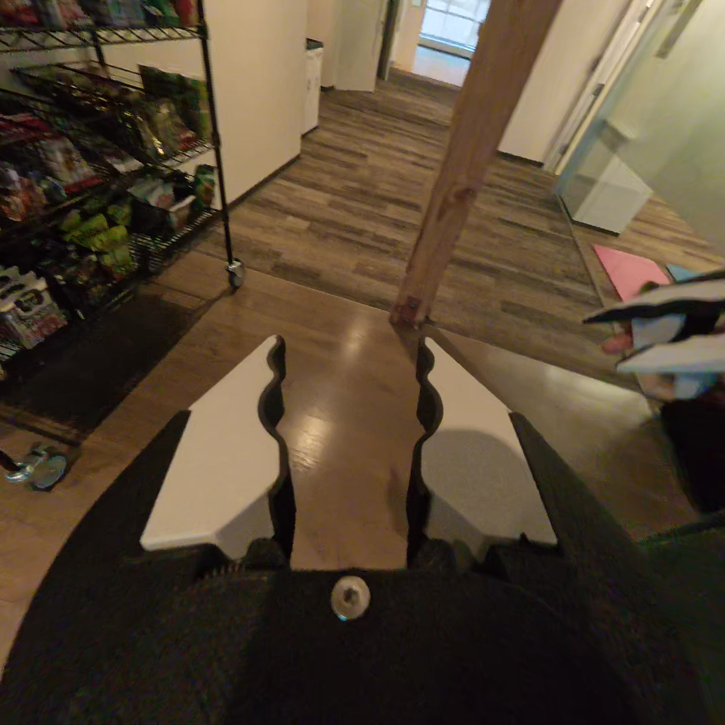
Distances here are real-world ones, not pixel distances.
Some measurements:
What's the length of the vector from point (461,154) to point (712,608)? Reply in plain English. -> Going straight from point (461,154) to point (712,608) covers 4.8 ft.
Camera distance of point (708,670)? Reply in plain English. -> Point (708,670) is at a depth of 0.7 ft.
How much farther into the scene does point (536,145) lie than point (649,492)? Reply in plain English. -> Point (536,145) sits deeper in the scene than point (649,492), by 11.0 ft.
What's the distance from my viewpoint to point (19,494)? Reply in plain English. -> Point (19,494) appears at a camera distance of 3.3 ft.
At what distance from the camera does point (461,154) appear? Reply in plain English. -> Seen from the camera, point (461,154) lies at a depth of 4.3 ft.
